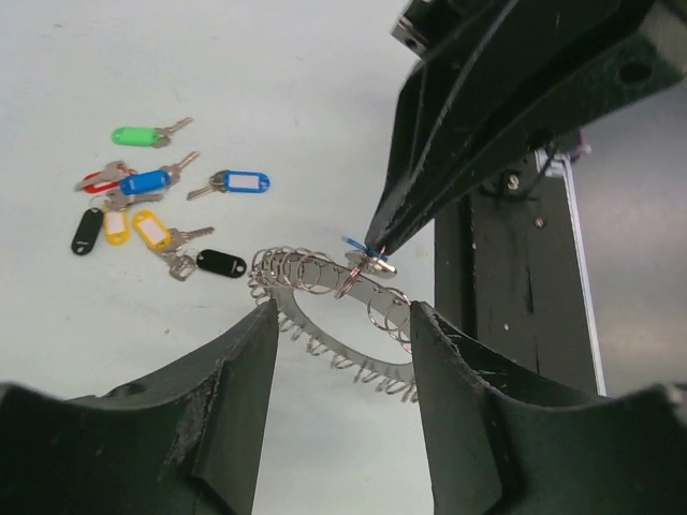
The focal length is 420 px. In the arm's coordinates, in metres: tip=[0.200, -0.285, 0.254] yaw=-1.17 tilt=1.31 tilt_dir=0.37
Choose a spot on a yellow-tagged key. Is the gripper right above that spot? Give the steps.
Yellow-tagged key: at (148, 225)
Spot straight below the gripper: (317, 394)
Offset right in the image ~ -0.168 m
Offset up in the image ~ 0.155 m
Image right, in the arm's axes = (cos(yaw), sin(yaw)) = (cos(-1.17), sin(-1.17)) = (0.390, -0.921)
Image up, in the arm's axes = (-sin(yaw), cos(yaw)) = (0.921, 0.390)
Move = offset right * image right + offset up * image up = -0.168 * (0.390, -0.921) + 0.155 * (0.921, 0.390) = (0.077, 0.215) m
New position = tip + move = (0.200, -0.285) + (0.077, 0.215) = (0.277, -0.070) m
Length of the move = sqrt(0.077**2 + 0.215**2) = 0.228 m
Lined up (within 0.02 m)? 0.228 >= 0.02, so no
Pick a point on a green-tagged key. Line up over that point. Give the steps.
Green-tagged key: at (134, 136)
Spot straight below the gripper: (317, 394)
Offset right in the image ~ -0.201 m
Offset up in the image ~ 0.260 m
Image right, in the arm's axes = (cos(yaw), sin(yaw)) = (cos(-1.17), sin(-1.17)) = (0.390, -0.921)
Image up, in the arm's axes = (-sin(yaw), cos(yaw)) = (0.921, 0.390)
Move = offset right * image right + offset up * image up = -0.201 * (0.390, -0.921) + 0.260 * (0.921, 0.390) = (0.161, 0.287) m
New position = tip + move = (0.200, -0.285) + (0.161, 0.287) = (0.361, 0.002) m
Length of the move = sqrt(0.161**2 + 0.287**2) = 0.329 m
Lined up before moving (within 0.02 m)? 0.329 >= 0.02, so no
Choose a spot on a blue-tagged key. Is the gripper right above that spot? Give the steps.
Blue-tagged key: at (156, 179)
Spot straight below the gripper: (317, 394)
Offset right in the image ~ -0.167 m
Offset up in the image ~ 0.205 m
Image right, in the arm's axes = (cos(yaw), sin(yaw)) = (cos(-1.17), sin(-1.17)) = (0.390, -0.921)
Image up, in the arm's axes = (-sin(yaw), cos(yaw)) = (0.921, 0.390)
Move = offset right * image right + offset up * image up = -0.167 * (0.390, -0.921) + 0.205 * (0.921, 0.390) = (0.124, 0.234) m
New position = tip + move = (0.200, -0.285) + (0.124, 0.234) = (0.324, -0.051) m
Length of the move = sqrt(0.124**2 + 0.234**2) = 0.265 m
Lined up (within 0.02 m)? 0.265 >= 0.02, so no
